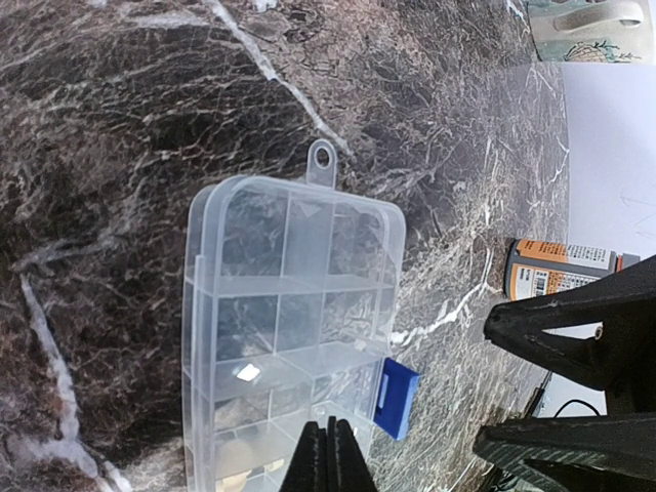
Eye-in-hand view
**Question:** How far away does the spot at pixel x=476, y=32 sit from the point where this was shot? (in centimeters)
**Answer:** 18.4 cm

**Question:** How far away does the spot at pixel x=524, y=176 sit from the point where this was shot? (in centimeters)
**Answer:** 26.7 cm

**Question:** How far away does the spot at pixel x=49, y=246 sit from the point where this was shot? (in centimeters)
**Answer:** 6.2 cm

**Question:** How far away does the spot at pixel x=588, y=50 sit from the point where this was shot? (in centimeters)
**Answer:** 25.0 cm

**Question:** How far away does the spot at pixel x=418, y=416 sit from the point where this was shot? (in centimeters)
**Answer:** 18.6 cm

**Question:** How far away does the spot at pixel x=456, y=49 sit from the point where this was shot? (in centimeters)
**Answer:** 16.7 cm

